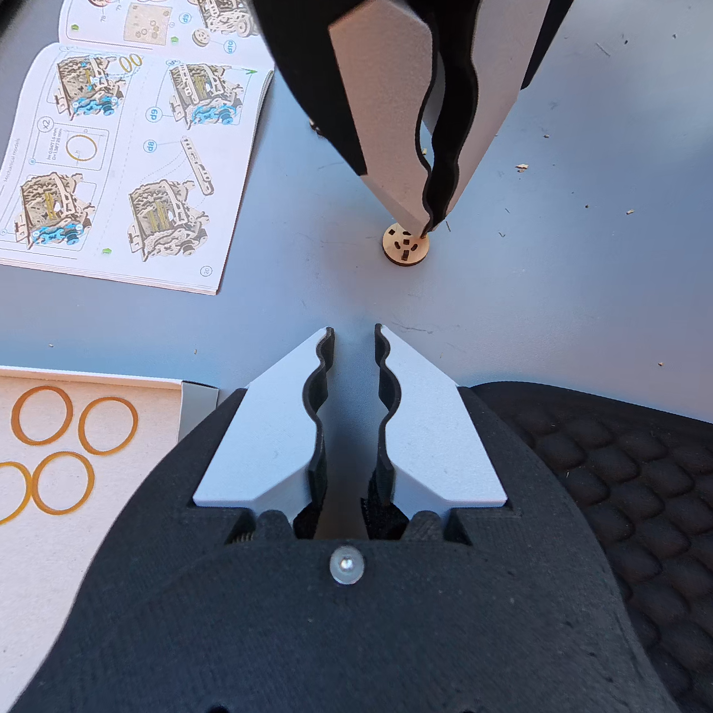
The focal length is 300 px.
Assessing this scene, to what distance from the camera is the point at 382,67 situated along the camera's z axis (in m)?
0.078

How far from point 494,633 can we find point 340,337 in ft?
0.417

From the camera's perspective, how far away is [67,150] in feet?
0.578

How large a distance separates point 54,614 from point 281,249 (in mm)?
196

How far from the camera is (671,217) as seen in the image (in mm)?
171

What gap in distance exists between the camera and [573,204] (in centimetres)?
17.3

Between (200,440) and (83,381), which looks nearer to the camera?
(200,440)

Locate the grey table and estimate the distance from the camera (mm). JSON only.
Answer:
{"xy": [578, 270], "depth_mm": 164}

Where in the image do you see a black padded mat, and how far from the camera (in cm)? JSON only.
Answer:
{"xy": [617, 463], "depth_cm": 12.6}

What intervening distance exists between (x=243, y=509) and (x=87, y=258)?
182 millimetres

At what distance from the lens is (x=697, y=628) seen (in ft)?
0.372

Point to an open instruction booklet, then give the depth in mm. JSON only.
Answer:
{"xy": [127, 154], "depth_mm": 176}

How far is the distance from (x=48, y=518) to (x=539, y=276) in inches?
10.63

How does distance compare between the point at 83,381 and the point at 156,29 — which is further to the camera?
the point at 156,29

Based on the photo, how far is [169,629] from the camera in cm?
4.3

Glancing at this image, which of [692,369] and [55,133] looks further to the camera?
[55,133]

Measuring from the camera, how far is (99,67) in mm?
184

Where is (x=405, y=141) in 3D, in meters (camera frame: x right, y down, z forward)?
(0.016, -0.071, 0.098)

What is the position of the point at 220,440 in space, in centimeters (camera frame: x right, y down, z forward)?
(-3.5, 2.2, 7.7)

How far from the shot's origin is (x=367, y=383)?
0.152 meters

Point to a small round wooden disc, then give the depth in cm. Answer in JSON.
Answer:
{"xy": [406, 247], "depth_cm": 16.4}
